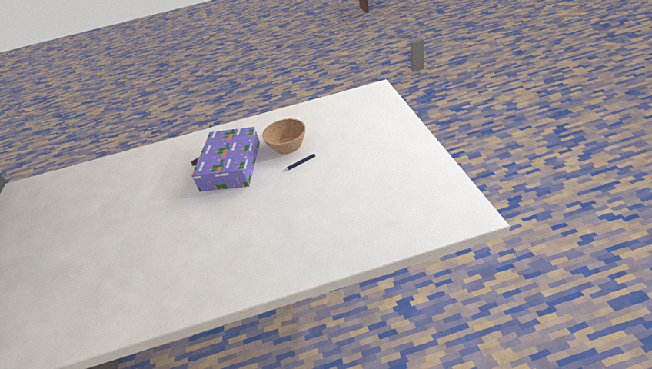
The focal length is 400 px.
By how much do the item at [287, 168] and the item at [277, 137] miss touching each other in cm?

4.4

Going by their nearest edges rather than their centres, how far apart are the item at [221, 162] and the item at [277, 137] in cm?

2.5

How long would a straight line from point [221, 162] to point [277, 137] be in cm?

19.6

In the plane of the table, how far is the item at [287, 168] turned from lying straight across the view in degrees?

32

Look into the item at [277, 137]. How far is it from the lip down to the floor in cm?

4.8

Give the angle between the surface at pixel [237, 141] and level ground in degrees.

0

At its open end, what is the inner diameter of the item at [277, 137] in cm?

11.3

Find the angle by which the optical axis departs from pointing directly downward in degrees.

49

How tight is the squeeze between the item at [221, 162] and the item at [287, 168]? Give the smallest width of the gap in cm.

8.4

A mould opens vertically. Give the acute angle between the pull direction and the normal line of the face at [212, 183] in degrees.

90

